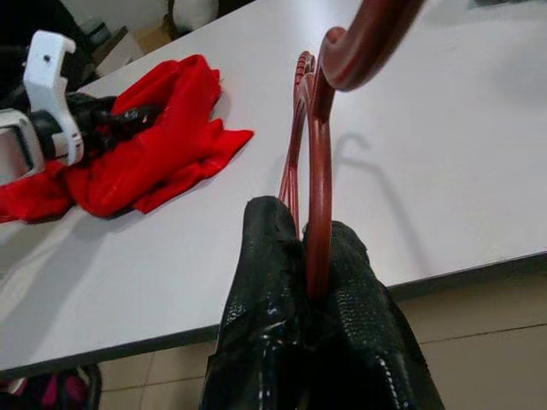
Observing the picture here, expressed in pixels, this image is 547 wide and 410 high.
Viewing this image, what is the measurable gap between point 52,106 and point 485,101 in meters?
0.346

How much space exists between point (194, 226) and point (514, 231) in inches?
7.92

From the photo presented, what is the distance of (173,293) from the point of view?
0.740 feet

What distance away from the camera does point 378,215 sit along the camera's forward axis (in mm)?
196

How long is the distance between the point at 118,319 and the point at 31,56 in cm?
24.2

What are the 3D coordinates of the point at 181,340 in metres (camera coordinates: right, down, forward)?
(-0.057, 0.084, 0.209)

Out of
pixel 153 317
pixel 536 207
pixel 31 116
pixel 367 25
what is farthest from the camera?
pixel 31 116

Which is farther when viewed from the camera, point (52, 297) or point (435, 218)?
point (52, 297)

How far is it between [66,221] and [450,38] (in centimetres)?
39.7

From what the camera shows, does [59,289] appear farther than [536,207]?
Yes

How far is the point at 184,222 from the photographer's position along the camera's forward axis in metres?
0.271

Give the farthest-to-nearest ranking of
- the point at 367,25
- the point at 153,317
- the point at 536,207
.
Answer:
the point at 153,317 → the point at 536,207 → the point at 367,25

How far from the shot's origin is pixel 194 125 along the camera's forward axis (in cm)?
33.3

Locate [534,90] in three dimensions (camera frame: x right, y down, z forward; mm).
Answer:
(160, -69, 210)

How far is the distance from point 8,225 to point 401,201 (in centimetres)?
42.4

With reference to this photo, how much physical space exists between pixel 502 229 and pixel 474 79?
5.17 inches

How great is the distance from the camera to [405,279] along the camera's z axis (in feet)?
0.541

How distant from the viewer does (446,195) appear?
0.607 ft

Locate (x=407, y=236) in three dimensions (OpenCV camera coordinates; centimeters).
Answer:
(6.9, 1.7, 17.9)

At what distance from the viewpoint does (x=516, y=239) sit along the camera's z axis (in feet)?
0.504

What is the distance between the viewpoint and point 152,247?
266 mm

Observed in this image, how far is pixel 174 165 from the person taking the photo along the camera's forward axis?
12.16 inches
